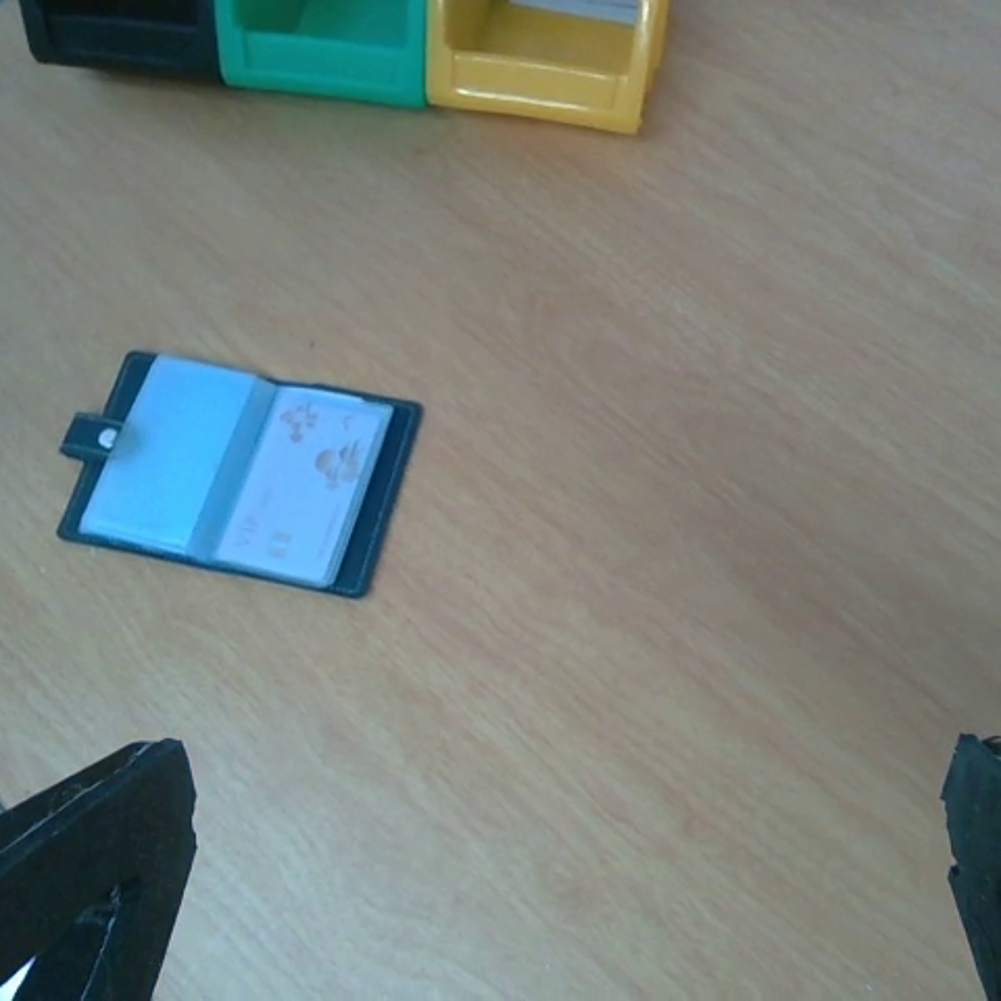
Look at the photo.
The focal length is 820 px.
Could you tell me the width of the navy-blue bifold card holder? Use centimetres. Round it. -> It's about 10 cm across.
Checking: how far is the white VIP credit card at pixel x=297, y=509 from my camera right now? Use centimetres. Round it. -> Its depth is about 39 cm.
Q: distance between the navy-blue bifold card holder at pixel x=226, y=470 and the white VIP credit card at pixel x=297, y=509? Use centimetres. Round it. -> About 4 cm apart.
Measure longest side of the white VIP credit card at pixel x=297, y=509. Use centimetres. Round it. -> About 10 cm.
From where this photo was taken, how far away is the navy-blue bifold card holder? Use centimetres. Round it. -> It's roughly 39 cm from the lens.
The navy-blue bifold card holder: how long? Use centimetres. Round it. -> Maybe 17 cm.
